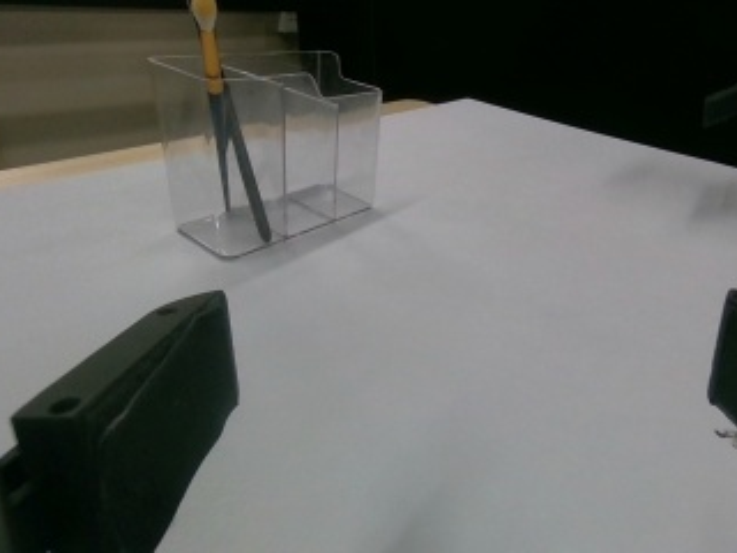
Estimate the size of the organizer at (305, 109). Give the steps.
Physical span: about 13.2 cm
Opposite edges: (165, 157), (377, 150)
Apparent span = sqrt((377 - 165)^2 + (157 - 150)^2) = 212 px
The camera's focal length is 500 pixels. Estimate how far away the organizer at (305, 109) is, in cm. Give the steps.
Depth = focal length * physical span / apparent span = 500 * 13.2 / 212 = 31.1 cm
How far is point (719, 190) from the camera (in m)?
0.499
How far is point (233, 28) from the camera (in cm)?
160.6
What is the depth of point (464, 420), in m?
0.207
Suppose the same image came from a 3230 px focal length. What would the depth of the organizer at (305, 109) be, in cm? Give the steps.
Depth = focal length * physical span / apparent span = 3230 * 13.2 / 212 = 201.1 cm
